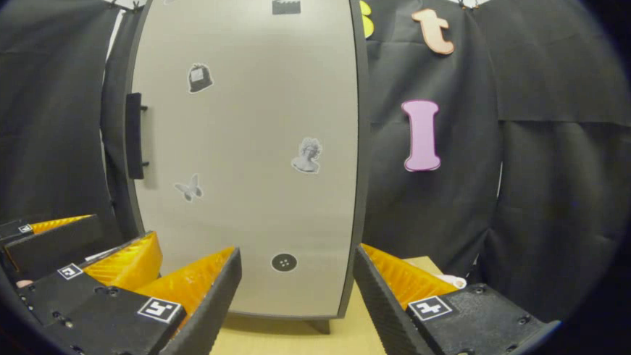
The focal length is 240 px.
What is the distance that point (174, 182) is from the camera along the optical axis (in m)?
0.306

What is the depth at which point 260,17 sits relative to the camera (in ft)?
0.812

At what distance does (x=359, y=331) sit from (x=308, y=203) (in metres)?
0.437

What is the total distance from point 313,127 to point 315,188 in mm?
89

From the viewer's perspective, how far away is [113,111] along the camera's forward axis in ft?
2.378

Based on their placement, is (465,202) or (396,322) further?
(465,202)

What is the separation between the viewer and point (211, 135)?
28.9 centimetres

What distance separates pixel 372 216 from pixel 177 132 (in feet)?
2.439

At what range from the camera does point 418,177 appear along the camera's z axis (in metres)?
0.834

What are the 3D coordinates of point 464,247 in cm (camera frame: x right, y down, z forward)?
(71.9, 38.9, 90.7)

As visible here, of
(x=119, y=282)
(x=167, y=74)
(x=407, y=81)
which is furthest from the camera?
(x=407, y=81)

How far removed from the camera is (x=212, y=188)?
0.308 metres

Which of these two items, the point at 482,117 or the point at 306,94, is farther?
the point at 482,117

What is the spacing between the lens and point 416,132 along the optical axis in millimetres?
803

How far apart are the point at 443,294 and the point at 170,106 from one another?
375mm

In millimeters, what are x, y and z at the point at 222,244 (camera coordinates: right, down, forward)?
(-143, 122, 330)

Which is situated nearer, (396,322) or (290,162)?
(396,322)

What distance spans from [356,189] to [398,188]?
590 millimetres

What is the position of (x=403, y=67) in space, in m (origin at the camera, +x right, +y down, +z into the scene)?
(0.353, -0.470, 0.765)

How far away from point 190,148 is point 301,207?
0.598 feet

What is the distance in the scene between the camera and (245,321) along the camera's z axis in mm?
477

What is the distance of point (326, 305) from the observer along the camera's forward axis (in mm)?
363

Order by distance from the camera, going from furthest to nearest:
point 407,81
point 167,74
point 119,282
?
point 407,81
point 167,74
point 119,282
